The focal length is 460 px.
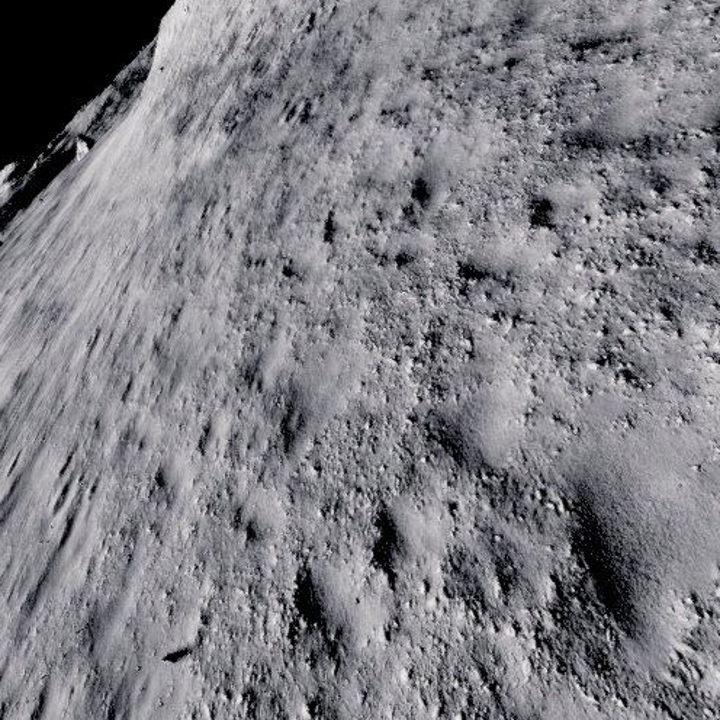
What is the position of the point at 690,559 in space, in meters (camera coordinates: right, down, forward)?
(2.19, 1.32, 2.86)

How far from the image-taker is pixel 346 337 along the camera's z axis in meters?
6.54

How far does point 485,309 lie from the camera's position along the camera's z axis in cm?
517

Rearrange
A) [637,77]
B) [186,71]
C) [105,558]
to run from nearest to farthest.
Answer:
1. [637,77]
2. [105,558]
3. [186,71]

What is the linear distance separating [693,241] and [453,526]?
11.1 feet

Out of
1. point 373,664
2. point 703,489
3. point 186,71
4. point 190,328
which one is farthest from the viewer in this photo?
point 186,71

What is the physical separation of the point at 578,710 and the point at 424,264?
197 inches

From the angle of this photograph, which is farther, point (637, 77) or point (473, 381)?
point (637, 77)

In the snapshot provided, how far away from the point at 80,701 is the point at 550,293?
753 centimetres

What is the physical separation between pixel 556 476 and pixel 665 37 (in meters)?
5.87

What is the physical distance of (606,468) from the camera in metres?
3.48

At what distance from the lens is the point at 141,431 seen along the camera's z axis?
9.05 meters

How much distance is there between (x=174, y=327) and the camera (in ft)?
35.4

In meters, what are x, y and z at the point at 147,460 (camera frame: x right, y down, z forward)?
(-3.62, 1.76, 8.29)

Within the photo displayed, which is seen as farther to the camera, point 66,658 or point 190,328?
point 190,328

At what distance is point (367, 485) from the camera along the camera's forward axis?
4.90 m

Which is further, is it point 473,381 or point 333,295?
point 333,295

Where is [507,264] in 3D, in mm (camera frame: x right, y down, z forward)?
(1738, -1102, 5327)

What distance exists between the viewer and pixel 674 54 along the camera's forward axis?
5.45m

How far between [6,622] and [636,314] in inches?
429

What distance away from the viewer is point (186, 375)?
9.12 metres

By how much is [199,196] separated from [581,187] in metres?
13.1

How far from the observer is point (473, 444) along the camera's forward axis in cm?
435
